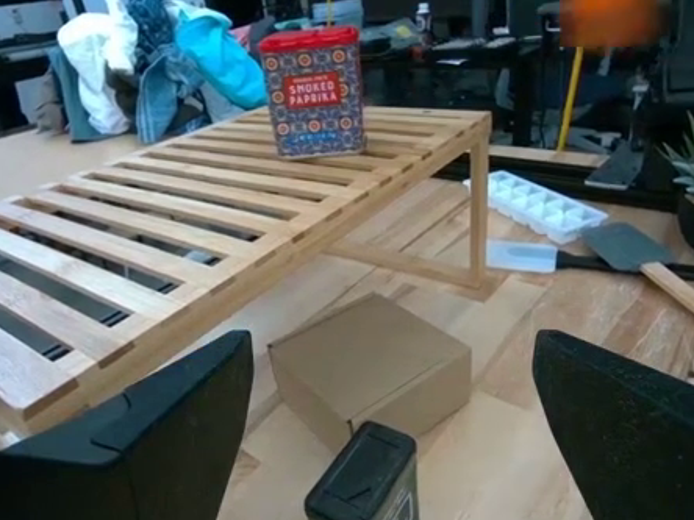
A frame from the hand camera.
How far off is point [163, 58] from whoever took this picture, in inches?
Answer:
53 in
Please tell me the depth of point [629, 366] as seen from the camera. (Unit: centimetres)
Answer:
8 cm
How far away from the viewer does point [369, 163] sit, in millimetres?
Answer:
360 mm
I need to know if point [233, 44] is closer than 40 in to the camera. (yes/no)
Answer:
No
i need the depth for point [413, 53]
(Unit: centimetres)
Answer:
243 cm
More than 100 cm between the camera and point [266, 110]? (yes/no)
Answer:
No
